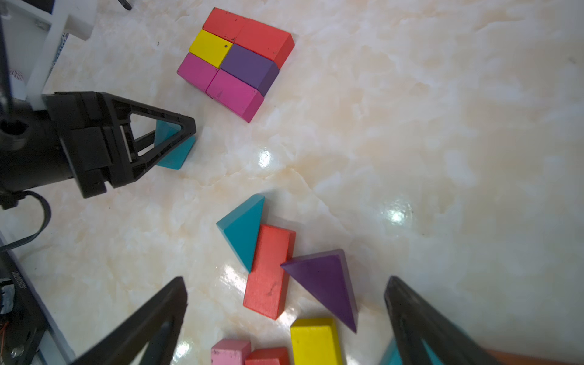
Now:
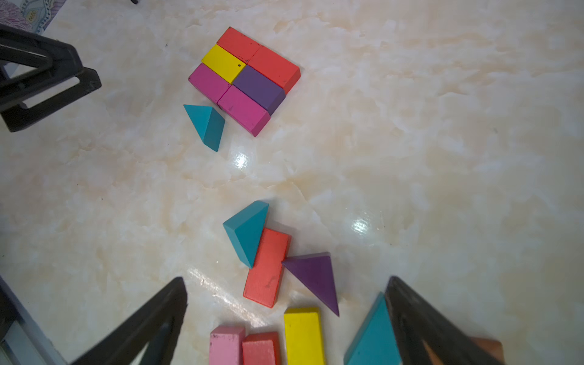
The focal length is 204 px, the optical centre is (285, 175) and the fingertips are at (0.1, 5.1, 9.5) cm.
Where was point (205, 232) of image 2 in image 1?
[203, 234]
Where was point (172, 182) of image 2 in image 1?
[170, 184]
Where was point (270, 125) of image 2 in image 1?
[265, 107]
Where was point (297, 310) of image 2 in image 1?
[306, 323]
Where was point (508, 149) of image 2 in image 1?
out of view
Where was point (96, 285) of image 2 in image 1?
[108, 294]
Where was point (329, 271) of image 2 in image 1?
[339, 273]
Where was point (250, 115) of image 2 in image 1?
[240, 98]
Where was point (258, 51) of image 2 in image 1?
[245, 26]
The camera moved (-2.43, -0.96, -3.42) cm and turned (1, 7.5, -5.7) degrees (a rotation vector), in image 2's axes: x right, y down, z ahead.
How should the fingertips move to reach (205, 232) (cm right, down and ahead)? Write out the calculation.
Same point in image 1: (203, 234)
Lens distortion: small
Corrected for the turn = (203, 234) rotated by (-1, -7.5, 5.7) degrees = (163, 232)
Parallax in x = 163 − 205 = -42 px
Pixels from centre = 163 − 285 = -122 px
Depth = (focal length × move right − pixels from centre × move ahead) / parallax = (204 × (-2.43) − (-122) × (-3.42)) / (-42) = (-495.72 − 417.24) / (-42) = -912.96 / (-42) = 21.7 cm
Right of the camera ≈ -8.5 cm
Down from the camera ≈ 5.7 cm
From the fingertips = (right, down, depth) − fingertips = (-8.5, 5.7, 21.7) − (0.1, 5.1, 9.5) = (-8.6, 0.6, 12.2) cm
Between the fingers? no
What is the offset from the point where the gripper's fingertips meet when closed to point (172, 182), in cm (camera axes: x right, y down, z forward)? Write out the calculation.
Same point in image 1: (170, 184)
Lens distortion: small
Corrected for the turn = (170, 184) rotated by (-1, -7.5, 5.7) degrees = (131, 175)
Parallax in x = 131 − 172 = -41 px
Pixels from centre = 131 − 285 = -154 px
Depth = (focal length × move right − pixels from centre × move ahead) / parallax = (204 × (-2.43) − (-154) × (-3.42)) / (-41) = (-495.72 − 526.68) / (-41) = -1022.4 / (-41) = 24.9 cm
Right of the camera = (x − centre x) × depth / focal length = (172 − 285) × 24.9 / 204 = -13.8 cm
Down from the camera = (y − centre y) × depth / focal length = (182 − 175) × 24.9 / 204 = 0.9 cm
From the fingertips = (right, down, depth) − fingertips = (-13.8, 0.9, 24.9) − (0.1, 5.1, 9.5) = (-13.9, -4.2, 15.4) cm
Between the fingers? no
